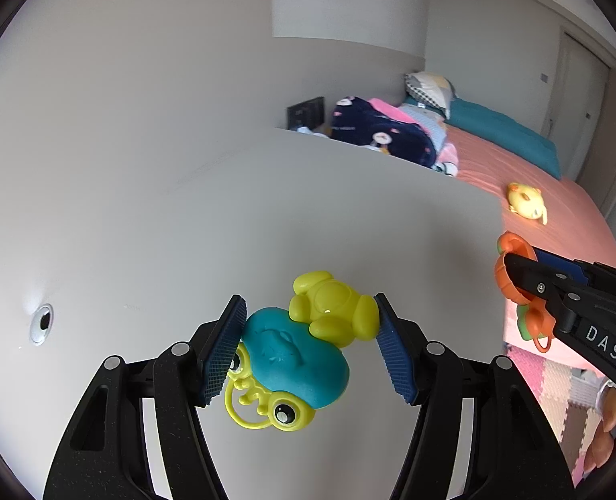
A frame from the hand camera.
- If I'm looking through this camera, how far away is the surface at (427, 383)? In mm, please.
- 63 millimetres
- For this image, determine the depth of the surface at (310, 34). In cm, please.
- 43.8 centimetres
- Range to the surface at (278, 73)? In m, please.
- 0.435 metres
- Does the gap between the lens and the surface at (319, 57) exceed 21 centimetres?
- yep
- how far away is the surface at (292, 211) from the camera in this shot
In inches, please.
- 12.0 inches
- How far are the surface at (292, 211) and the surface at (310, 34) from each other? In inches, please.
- 19.7 inches
